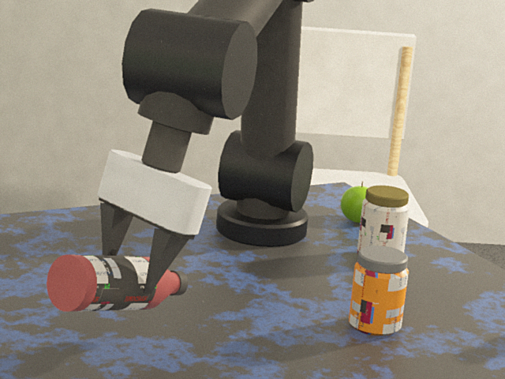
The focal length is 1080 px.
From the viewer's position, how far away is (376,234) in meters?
1.58

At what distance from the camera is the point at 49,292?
3.862 ft

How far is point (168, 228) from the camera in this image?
3.867 feet

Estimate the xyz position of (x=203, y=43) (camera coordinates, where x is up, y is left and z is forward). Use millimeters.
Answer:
(155, 52, 1149)

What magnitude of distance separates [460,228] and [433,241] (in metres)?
2.21

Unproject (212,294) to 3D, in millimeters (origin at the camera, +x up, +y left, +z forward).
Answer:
(-140, 53, 1445)

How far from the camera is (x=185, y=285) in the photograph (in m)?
1.30

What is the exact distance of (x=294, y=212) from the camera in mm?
1684

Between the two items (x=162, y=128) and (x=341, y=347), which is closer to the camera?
(x=162, y=128)

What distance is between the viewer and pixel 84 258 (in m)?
1.16

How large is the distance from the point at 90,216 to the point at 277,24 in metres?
0.43

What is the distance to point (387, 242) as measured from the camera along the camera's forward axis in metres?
1.58

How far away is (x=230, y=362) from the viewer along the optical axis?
1.26 m

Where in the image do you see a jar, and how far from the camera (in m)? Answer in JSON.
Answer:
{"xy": [379, 290], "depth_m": 1.338}

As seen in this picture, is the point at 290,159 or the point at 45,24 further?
the point at 45,24

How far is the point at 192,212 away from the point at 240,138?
0.48 metres

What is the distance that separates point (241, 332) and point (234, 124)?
240.6cm

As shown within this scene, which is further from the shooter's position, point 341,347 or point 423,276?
point 423,276
